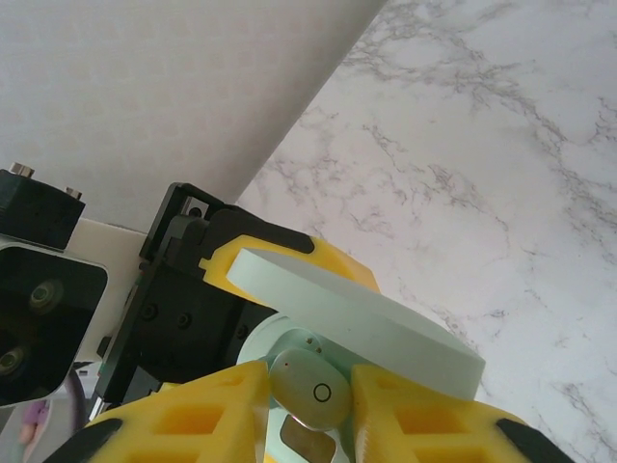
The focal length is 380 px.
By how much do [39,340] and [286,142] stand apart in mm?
610

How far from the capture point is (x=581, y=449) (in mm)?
312

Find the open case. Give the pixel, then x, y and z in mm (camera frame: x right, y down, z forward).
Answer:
(357,318), at (9, 15, 68)

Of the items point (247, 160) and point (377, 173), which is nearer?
point (377, 173)

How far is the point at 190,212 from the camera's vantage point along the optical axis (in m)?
0.155

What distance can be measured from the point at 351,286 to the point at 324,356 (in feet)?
0.070

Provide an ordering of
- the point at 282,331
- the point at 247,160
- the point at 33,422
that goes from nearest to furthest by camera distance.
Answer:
1. the point at 282,331
2. the point at 33,422
3. the point at 247,160

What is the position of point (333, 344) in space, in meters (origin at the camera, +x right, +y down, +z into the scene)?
(0.006, 0.028, 0.096)

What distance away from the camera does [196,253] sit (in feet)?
0.430

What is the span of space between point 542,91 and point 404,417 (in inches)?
19.20

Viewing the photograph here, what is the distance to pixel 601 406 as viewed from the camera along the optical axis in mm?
314

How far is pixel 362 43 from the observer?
25.66 inches

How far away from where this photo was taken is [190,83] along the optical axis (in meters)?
0.609

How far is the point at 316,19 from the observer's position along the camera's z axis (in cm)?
67.0

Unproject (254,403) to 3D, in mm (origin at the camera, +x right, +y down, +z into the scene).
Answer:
(-10, 33, 74)

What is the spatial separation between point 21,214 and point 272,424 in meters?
0.086

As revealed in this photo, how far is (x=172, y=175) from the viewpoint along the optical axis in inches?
26.59

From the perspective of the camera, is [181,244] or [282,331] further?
[181,244]
